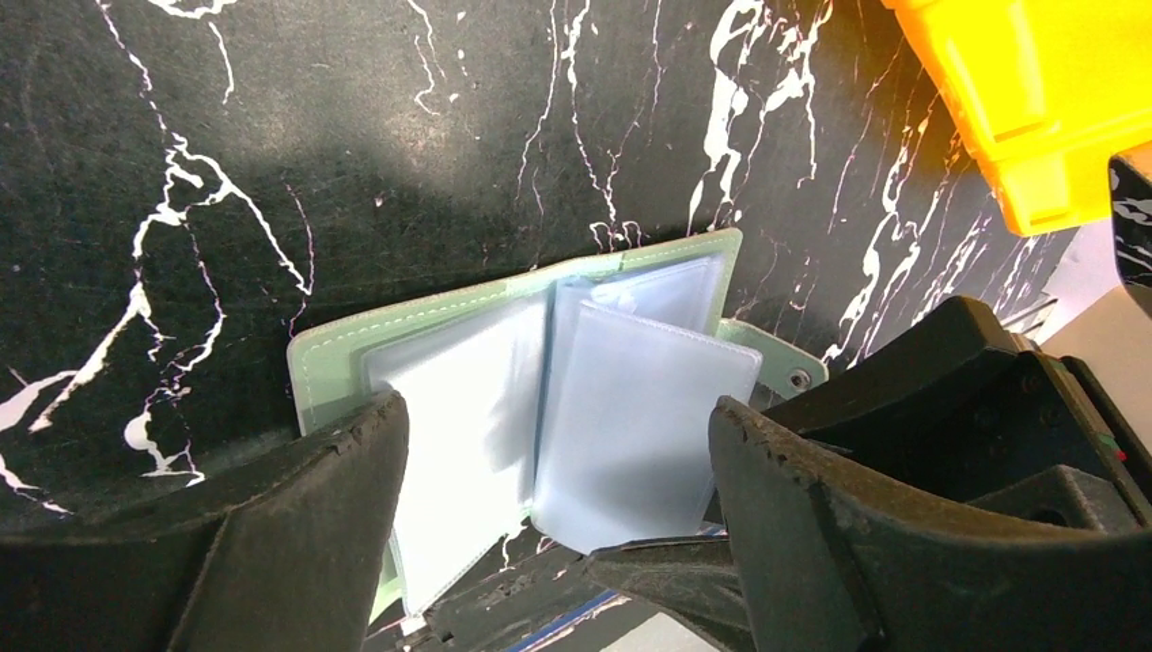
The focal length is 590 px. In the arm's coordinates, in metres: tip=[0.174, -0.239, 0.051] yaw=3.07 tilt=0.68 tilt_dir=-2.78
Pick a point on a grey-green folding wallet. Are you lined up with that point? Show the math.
Grey-green folding wallet: pixel (493, 352)
Where the gripper would land, going straight down: (490, 340)
Offset right in the picture ≈ 0.001 m
Offset up in the picture ≈ -0.005 m
Picture right, in the arm's axes = (cos(yaw), sin(yaw)) = (cos(3.07), sin(3.07)) = (-0.997, 0.072)
Picture up, in the arm's axes = (-sin(yaw), cos(yaw)) = (-0.072, -0.997)
Move = offset right × picture right + offset up × picture up = 0.001 × (-0.997, 0.072) + (-0.005) × (-0.072, -0.997) = (-0.001, 0.005) m
Goal = tip + move = (0.174, -0.239) + (-0.001, 0.005) = (0.173, -0.234) m
Length of the move = √((-0.001)² + 0.005²) = 0.005 m
Lined up (within 0.02 m)? 0.005 < 0.02, so yes
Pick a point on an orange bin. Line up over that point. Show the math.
Orange bin: pixel (1038, 64)
Where the gripper would land, going straight down: (490, 340)
Offset right in the picture ≈ 0.197 m
Offset up in the picture ≈ 0.062 m
Picture right, in the arm's axes = (cos(yaw), sin(yaw)) = (cos(3.07), sin(3.07)) = (-0.997, 0.072)
Picture up, in the arm's axes = (-sin(yaw), cos(yaw)) = (-0.072, -0.997)
Move = offset right × picture right + offset up × picture up = 0.197 × (-0.997, 0.072) + 0.062 × (-0.072, -0.997) = (-0.201, -0.048) m
Goal = tip + move = (0.174, -0.239) + (-0.201, -0.048) = (-0.027, -0.287) m
Length of the move = √((-0.201)² + (-0.048)²) = 0.207 m
Lined up to begin with (within 0.02 m)? 0.207 ≥ 0.02, so no
